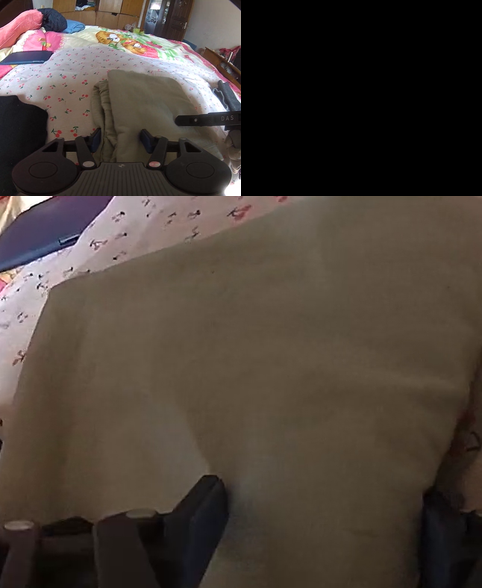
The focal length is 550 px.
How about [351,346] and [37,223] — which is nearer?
[351,346]

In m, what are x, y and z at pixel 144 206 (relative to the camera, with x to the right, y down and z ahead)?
(-0.083, -0.152, 0.441)

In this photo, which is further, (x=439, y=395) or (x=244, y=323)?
(x=244, y=323)

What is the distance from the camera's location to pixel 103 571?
0.077 metres

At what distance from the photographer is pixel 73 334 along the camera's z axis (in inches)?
8.22

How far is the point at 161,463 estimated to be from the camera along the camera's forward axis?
0.153 meters

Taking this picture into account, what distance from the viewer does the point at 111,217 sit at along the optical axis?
0.466m

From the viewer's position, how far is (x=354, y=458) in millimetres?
123

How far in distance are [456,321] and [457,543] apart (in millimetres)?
65

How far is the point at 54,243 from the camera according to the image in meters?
0.559

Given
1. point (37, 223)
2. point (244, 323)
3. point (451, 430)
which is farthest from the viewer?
point (37, 223)

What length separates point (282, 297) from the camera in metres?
0.160

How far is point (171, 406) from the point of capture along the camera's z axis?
161 mm

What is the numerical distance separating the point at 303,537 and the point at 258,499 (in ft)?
0.050

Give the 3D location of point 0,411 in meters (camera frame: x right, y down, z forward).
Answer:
(-0.173, 0.016, 0.374)

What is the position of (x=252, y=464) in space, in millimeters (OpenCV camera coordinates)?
(3, 18, 136)

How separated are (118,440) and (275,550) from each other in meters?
0.066

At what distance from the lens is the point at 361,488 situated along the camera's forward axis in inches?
4.64

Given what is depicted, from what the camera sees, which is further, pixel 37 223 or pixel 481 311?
pixel 37 223

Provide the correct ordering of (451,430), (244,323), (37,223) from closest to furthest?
(451,430)
(244,323)
(37,223)

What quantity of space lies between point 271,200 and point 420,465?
0.661 feet

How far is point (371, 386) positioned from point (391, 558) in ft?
0.137

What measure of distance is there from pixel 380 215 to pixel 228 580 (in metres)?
0.110
